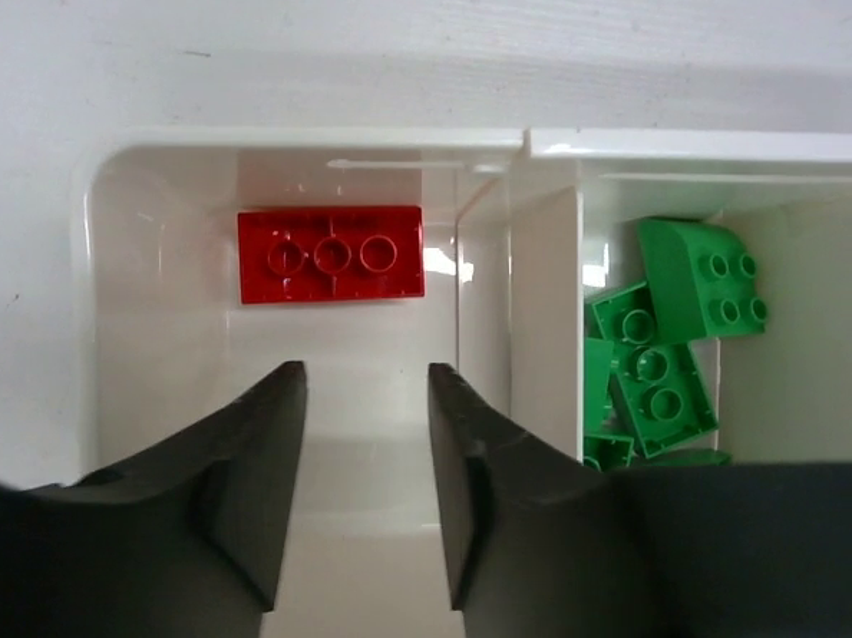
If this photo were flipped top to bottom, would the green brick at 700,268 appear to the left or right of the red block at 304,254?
right
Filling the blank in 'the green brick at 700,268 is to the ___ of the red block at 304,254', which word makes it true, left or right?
right
